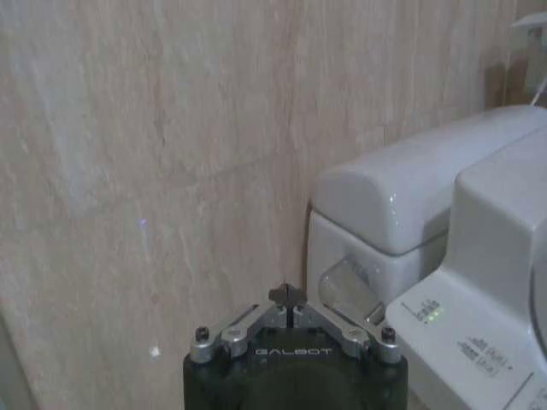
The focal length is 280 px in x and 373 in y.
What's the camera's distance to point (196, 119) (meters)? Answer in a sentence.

From where the picture was taken, point (196, 119) is about 0.319 m away.

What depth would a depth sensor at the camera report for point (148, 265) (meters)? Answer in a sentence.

Along the camera's viewing axis, point (148, 265) is 0.311 m out.

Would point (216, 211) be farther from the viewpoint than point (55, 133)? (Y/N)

Y.

